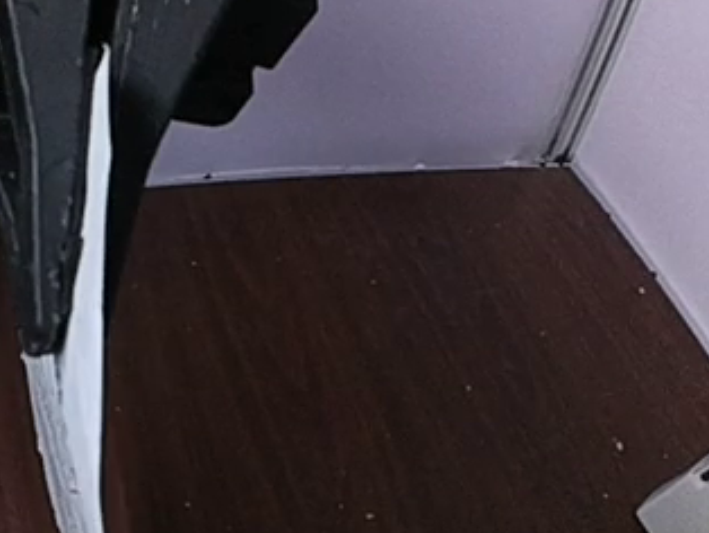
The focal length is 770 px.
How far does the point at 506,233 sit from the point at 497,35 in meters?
0.213

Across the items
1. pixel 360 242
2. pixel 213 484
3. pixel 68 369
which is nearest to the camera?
pixel 68 369

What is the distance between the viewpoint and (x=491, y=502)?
0.546 meters

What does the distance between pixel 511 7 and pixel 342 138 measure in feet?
0.759

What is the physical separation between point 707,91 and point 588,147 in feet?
0.667

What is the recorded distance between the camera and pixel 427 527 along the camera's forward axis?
519 millimetres

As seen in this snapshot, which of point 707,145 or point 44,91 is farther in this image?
point 707,145

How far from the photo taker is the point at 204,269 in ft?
2.116

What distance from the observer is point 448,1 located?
0.741 m

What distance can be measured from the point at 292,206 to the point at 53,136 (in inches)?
24.35

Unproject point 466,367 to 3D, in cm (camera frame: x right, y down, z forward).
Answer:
(9.5, 8.3, 63.7)

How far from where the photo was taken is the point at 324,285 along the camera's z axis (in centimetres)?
66.7

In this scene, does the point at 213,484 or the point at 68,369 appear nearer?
the point at 68,369

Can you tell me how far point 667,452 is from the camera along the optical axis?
622mm

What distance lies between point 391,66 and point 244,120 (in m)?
0.160

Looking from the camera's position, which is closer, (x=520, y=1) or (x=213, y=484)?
(x=213, y=484)

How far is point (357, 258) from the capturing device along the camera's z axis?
0.702 meters

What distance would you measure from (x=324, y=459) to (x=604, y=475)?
0.235m

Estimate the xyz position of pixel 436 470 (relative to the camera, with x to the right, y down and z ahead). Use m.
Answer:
(0.064, 0.150, 0.556)

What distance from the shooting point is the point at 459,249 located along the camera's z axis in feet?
2.444

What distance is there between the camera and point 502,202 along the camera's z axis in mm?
822

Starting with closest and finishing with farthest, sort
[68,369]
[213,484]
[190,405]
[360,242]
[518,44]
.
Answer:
[68,369]
[213,484]
[190,405]
[360,242]
[518,44]

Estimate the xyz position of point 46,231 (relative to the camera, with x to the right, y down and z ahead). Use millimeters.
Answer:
(-49, -6, 116)
